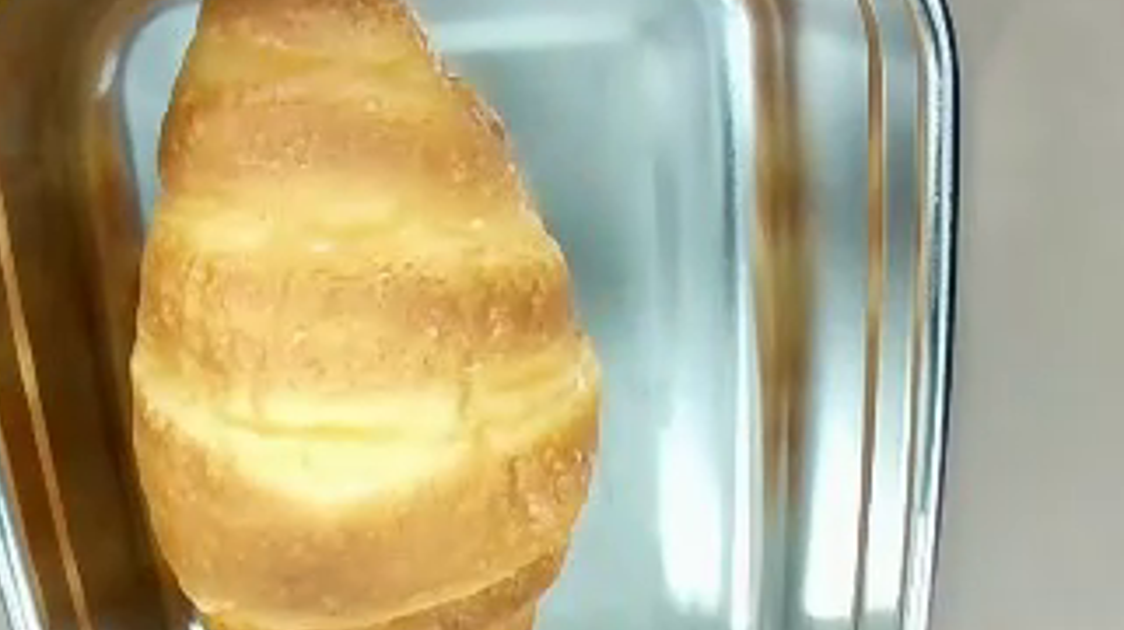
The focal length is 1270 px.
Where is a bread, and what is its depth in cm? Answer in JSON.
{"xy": [365, 418], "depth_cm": 16.0}
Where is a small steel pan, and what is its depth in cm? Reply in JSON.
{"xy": [915, 169], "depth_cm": 15.5}
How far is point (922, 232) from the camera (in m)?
0.157
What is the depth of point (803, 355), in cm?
19.5
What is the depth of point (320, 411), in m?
0.160
